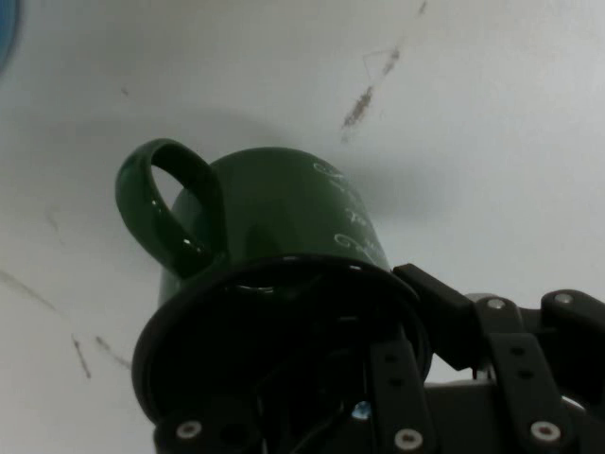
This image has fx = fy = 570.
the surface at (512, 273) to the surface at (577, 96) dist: 9cm.
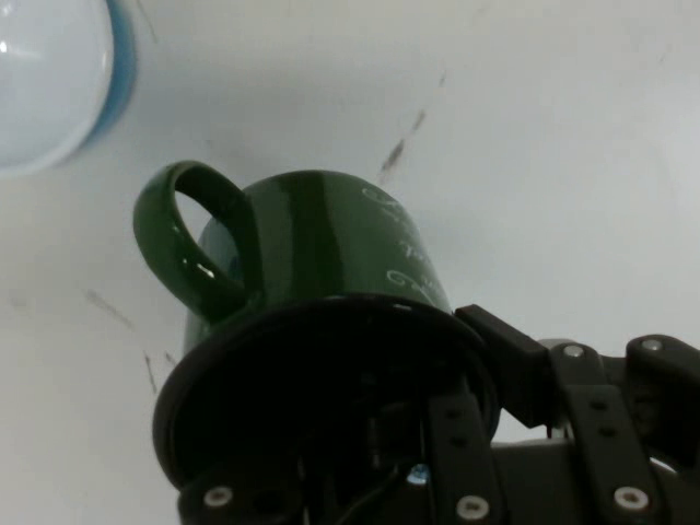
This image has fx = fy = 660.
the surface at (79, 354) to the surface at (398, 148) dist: 26cm.
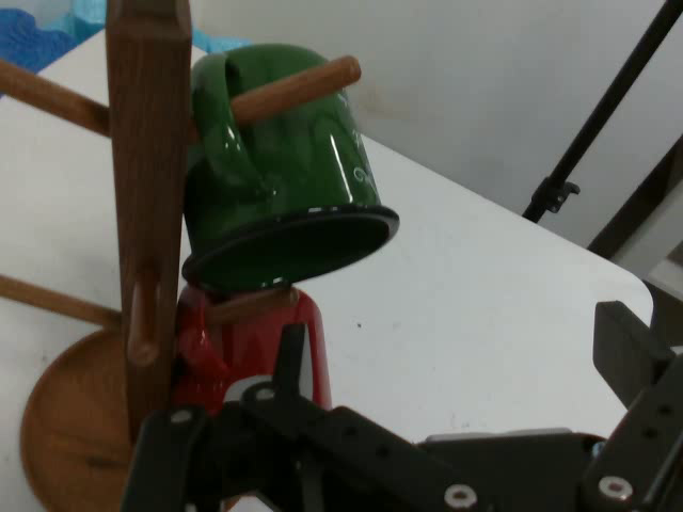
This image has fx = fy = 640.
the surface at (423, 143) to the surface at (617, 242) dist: 39cm.
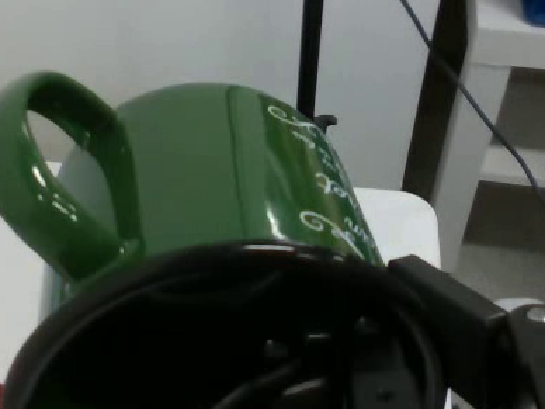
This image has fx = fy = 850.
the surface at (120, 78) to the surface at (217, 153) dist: 102cm.
